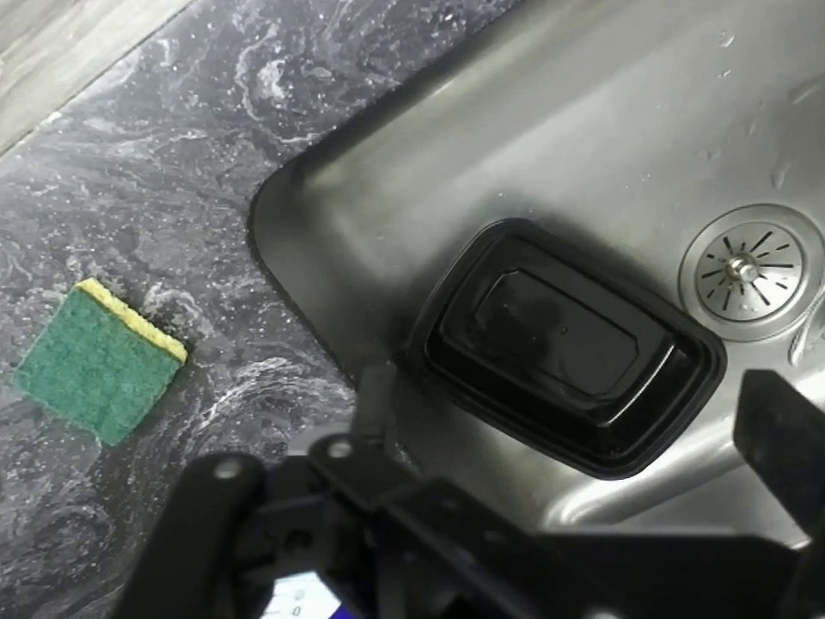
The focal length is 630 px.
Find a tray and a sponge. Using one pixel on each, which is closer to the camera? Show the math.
Tray: pixel (561, 330), depth ≈ 50.9 cm
Sponge: pixel (100, 370), depth ≈ 35.8 cm
Depths: 35.8 < 50.9
Answer: sponge
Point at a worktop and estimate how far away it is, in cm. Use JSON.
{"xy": [171, 145], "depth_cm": 32.6}
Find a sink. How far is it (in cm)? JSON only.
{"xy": [575, 145], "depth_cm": 47.6}
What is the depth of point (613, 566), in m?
0.09
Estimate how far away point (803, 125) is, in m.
0.46
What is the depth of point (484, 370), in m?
0.51
